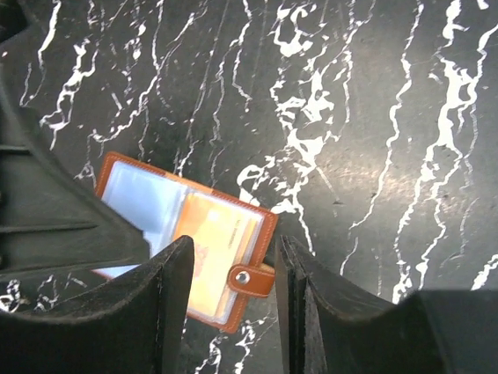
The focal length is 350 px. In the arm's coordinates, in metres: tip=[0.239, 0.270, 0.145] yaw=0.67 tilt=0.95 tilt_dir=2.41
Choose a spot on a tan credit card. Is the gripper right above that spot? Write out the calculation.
Tan credit card: at (226, 253)
Spot straight below the gripper: (274, 232)
Error right in the picture: about -0.038 m
Error up in the picture: about -0.017 m
Picture right, in the arm's axes = (cos(yaw), sin(yaw)) = (cos(0.67), sin(0.67)) = (0.784, 0.621)
Picture up, in the arm's axes = (-sin(yaw), cos(yaw)) = (-0.621, 0.784)
Move = error right * picture right + error up * picture up = -0.038 * (0.784, 0.621) + (-0.017) * (-0.621, 0.784) = (-0.019, -0.037) m
New position = tip + move = (0.239, 0.270) + (-0.019, -0.037) = (0.220, 0.233) m
Distance to move = sqrt((-0.019)^2 + (-0.037)^2) = 0.042 m
Lined up (within 0.02 m)? 0.042 >= 0.02, so no
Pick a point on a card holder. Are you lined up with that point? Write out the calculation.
Card holder: at (173, 209)
Spot straight below the gripper: (274, 232)
Error right in the picture: about -0.083 m
Error up in the picture: about 0.018 m
Picture right, in the arm's axes = (cos(yaw), sin(yaw)) = (cos(0.67), sin(0.67)) = (0.784, 0.621)
Picture up, in the arm's axes = (-sin(yaw), cos(yaw)) = (-0.621, 0.784)
Move = error right * picture right + error up * picture up = -0.083 * (0.784, 0.621) + 0.018 * (-0.621, 0.784) = (-0.076, -0.037) m
New position = tip + move = (0.239, 0.270) + (-0.076, -0.037) = (0.163, 0.233) m
Distance to move = sqrt((-0.076)^2 + (-0.037)^2) = 0.085 m
Lined up (within 0.02 m)? 0.085 >= 0.02, so no
